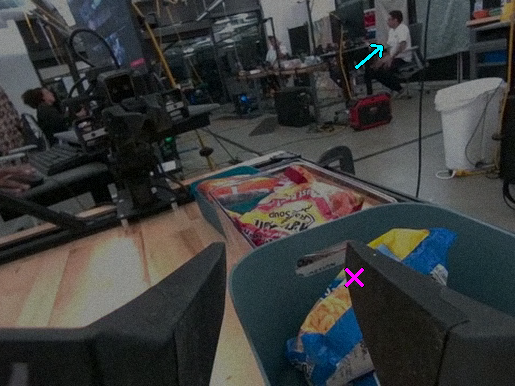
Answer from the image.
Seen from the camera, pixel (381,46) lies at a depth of 420 cm.
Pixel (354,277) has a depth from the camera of 10 cm.
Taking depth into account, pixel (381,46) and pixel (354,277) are 473 cm apart.
